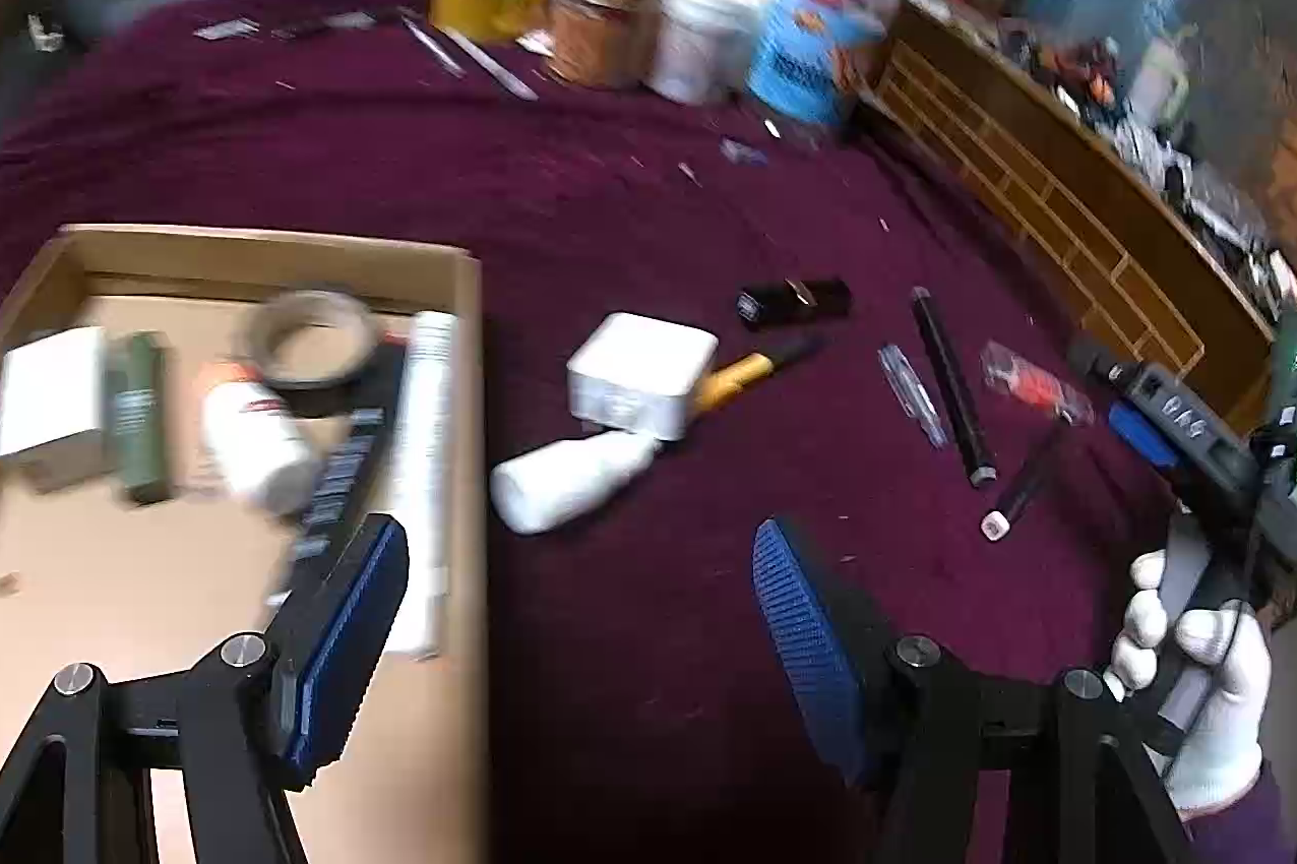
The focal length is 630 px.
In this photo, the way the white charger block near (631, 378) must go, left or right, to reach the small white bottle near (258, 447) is left.
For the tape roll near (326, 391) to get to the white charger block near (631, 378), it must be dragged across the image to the right.
